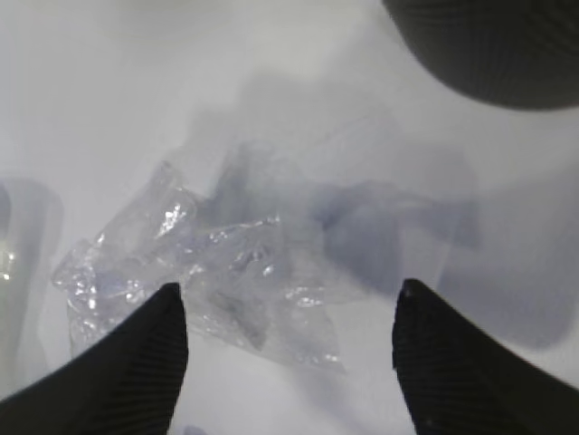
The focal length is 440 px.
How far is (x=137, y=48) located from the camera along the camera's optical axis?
16.6 cm

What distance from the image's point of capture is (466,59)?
0.336 ft

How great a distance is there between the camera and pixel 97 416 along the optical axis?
6.7 cm

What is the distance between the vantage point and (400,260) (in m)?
0.136

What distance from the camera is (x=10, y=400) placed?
0.069 m

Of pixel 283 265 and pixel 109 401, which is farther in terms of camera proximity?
pixel 283 265

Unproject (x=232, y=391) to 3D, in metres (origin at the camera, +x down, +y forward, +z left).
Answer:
(0.071, 0.165, 0.022)

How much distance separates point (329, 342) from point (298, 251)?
0.032m

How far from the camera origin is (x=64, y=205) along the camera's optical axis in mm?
188

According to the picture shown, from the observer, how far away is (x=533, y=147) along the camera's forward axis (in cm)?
11.9

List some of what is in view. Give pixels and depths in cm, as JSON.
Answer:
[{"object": "white table", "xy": [109, 91], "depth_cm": 17.3}, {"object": "plastic sheet", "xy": [194, 276], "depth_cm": 16.0}]

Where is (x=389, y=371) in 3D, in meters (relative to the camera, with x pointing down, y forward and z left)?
(0.054, 0.141, -0.031)

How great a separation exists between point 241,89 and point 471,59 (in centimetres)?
7.7

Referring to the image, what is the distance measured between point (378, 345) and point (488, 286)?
0.038 meters

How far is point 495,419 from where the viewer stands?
0.217 feet

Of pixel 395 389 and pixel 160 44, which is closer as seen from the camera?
pixel 395 389

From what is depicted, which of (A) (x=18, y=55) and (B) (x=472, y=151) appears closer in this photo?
(B) (x=472, y=151)

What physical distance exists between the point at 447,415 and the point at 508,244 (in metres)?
0.057
